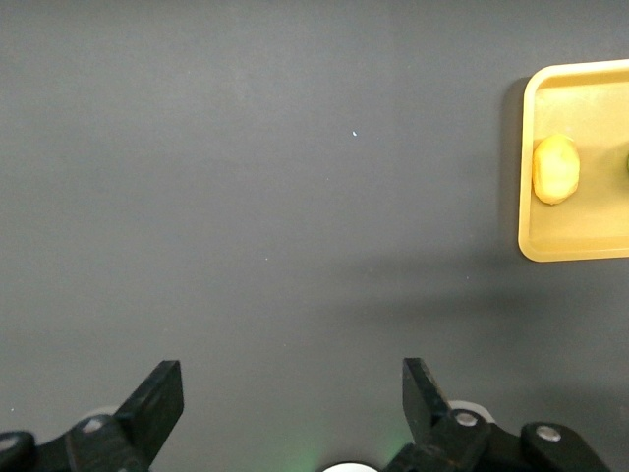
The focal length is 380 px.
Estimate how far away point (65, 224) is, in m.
0.585
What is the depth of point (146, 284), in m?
0.600
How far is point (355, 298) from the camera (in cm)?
59.1
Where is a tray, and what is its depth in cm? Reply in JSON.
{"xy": [577, 100], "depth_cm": 51.6}
